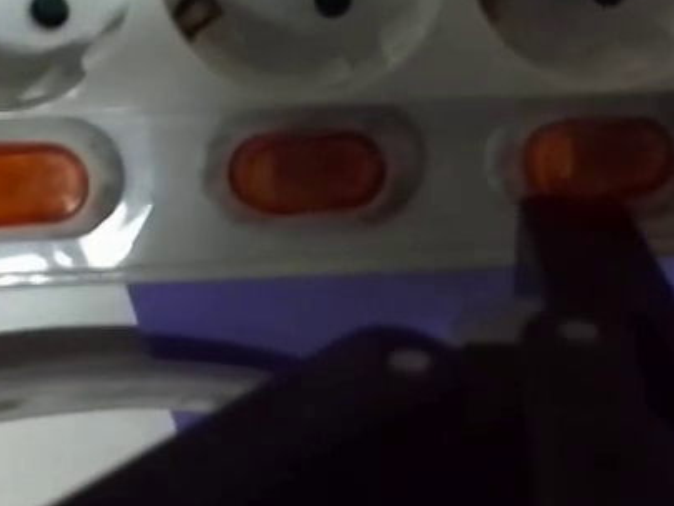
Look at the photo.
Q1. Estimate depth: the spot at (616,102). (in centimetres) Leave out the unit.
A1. 17.3

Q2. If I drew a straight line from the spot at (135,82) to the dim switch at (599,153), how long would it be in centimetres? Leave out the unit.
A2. 6.7

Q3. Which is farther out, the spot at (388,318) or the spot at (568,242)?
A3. spot at (388,318)

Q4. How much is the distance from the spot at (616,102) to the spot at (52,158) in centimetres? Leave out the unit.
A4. 8.0

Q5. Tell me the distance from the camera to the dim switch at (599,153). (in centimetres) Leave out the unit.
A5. 17.4

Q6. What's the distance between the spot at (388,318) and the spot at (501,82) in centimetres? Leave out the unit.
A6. 6.1

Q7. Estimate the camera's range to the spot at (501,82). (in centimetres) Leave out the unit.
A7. 16.9

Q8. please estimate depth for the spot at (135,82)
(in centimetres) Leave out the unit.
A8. 16.7

